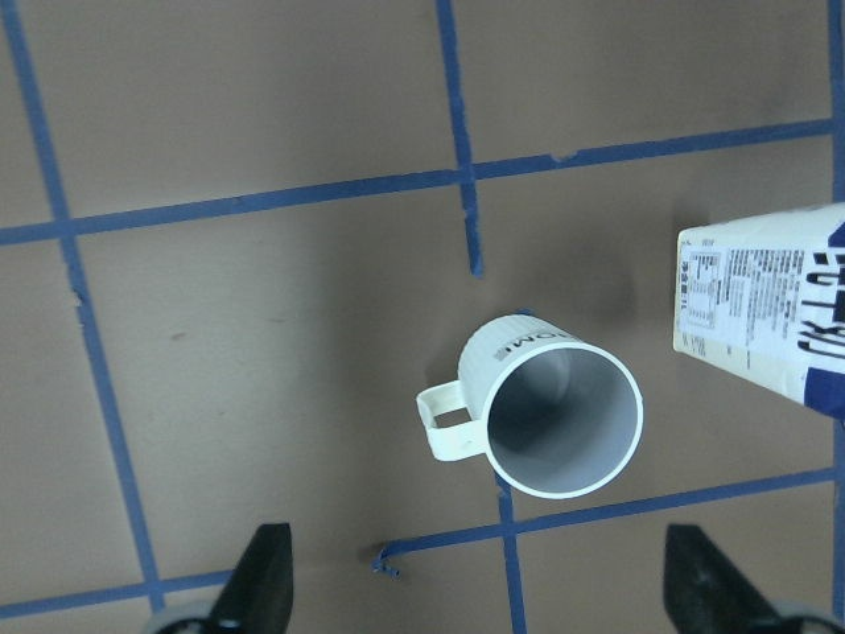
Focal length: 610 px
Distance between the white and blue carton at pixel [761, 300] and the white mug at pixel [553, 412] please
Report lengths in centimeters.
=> Around 14.8 centimetres.
